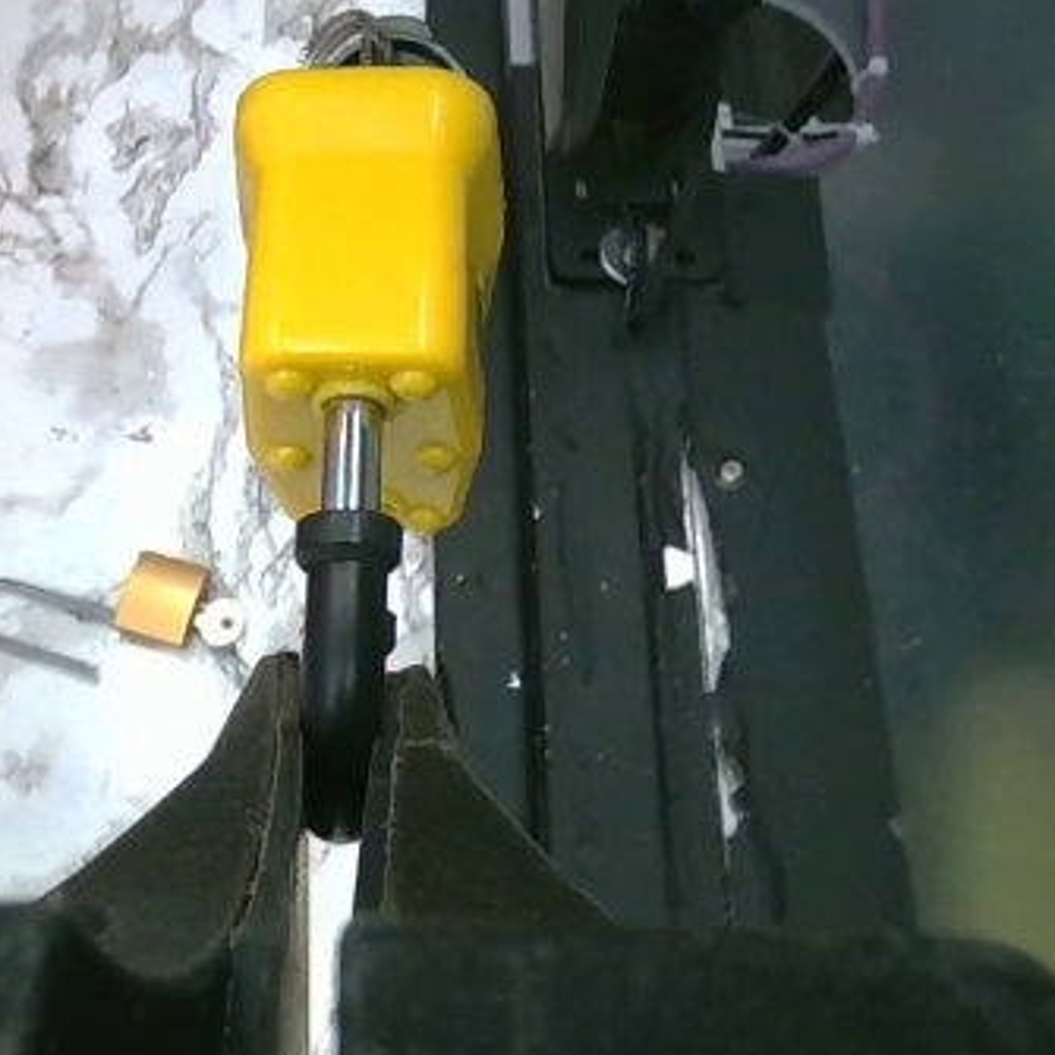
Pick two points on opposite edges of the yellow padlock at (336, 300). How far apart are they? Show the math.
Physical size ≈ 2.4 cm
Edge pixels: (247, 300), (486, 300)
Size in the image = 486 − 247 = 239 px
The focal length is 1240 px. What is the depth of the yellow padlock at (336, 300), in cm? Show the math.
Depth = focal length × physical size / size in the image = 1240 × 2.4 / 239 = 12.5 cm
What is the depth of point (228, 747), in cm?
11.4
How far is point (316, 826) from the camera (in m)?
0.095
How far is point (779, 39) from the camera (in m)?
0.539
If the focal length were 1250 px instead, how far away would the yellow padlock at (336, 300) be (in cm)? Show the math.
Depth = focal length × physical size / size in the image = 1250 × 2.4 / 239 = 12.6 cm
